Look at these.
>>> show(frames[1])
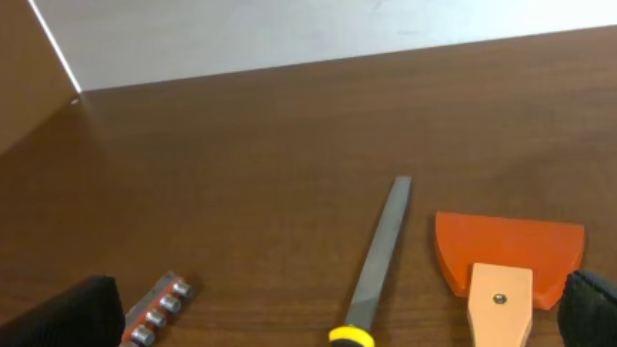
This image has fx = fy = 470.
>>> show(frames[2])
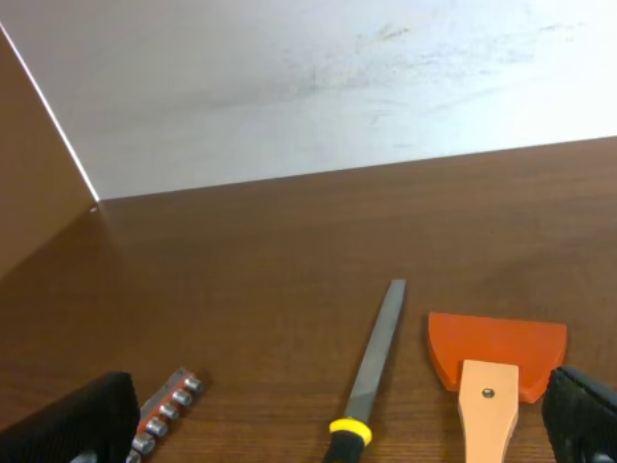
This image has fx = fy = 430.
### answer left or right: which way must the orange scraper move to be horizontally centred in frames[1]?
left

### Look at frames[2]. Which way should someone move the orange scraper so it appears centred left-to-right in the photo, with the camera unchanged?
left

